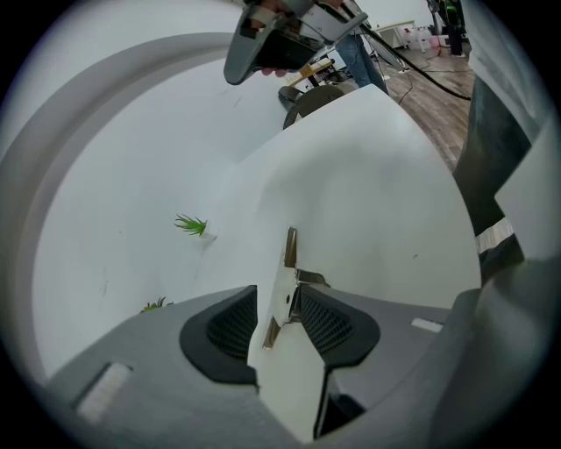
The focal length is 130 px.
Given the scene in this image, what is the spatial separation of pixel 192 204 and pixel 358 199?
50.8cm

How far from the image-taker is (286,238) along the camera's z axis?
0.681 feet

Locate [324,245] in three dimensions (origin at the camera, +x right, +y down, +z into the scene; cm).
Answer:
(5.6, 2.9, 16.3)

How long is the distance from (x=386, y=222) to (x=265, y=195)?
0.806 ft

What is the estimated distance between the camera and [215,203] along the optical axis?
50.0cm

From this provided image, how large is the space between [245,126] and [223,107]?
0.576 ft

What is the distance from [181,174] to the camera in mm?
409

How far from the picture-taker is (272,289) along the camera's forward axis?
0.187 meters

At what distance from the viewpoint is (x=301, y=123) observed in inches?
13.70

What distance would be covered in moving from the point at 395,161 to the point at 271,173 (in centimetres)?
26.9

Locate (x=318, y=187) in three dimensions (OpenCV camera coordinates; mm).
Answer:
(62, -58, 207)

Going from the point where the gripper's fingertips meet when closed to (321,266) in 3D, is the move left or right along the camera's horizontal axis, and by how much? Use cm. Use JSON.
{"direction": "right", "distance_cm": 4.2}

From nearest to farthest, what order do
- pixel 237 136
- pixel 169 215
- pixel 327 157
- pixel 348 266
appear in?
pixel 348 266
pixel 327 157
pixel 169 215
pixel 237 136

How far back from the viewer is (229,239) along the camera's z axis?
13.17 inches

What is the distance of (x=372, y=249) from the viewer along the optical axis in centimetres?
12.4

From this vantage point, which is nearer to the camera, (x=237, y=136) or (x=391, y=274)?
(x=391, y=274)

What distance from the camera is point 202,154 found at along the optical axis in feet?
1.564

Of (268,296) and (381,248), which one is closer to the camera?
(381,248)

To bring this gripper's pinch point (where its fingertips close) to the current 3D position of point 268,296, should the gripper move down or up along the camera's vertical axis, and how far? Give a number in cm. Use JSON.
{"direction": "down", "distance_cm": 6.0}

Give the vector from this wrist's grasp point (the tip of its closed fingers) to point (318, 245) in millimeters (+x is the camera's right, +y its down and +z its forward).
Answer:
(42, -24, 58)

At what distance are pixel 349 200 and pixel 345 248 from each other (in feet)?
0.214

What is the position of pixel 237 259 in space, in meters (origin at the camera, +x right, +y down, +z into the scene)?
(-0.096, 0.080, 0.277)

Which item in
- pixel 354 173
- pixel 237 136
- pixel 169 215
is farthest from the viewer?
pixel 237 136

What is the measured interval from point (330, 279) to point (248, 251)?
0.172 metres

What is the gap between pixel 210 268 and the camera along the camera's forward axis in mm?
345

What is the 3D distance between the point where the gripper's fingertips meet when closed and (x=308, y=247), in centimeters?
7.5
